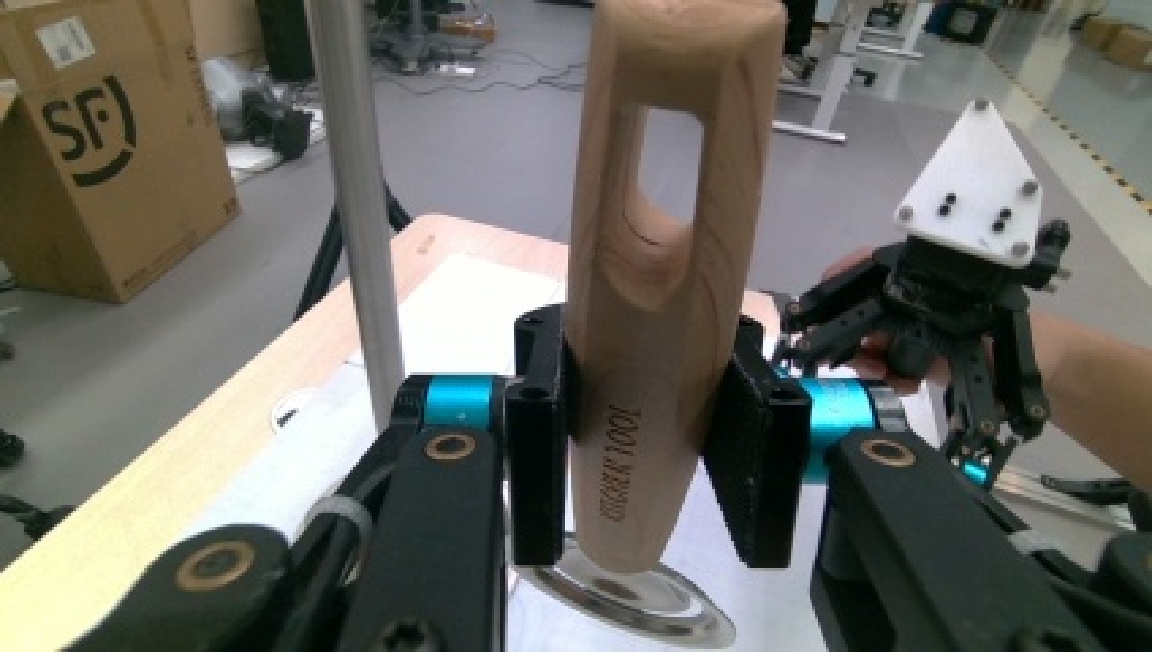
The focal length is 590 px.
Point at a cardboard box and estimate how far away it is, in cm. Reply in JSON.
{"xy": [118, 191], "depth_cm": 138.5}
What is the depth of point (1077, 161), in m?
3.053
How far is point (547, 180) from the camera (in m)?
2.251
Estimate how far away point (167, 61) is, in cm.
145.6
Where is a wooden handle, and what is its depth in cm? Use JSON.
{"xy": [686, 52], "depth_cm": 6.6}
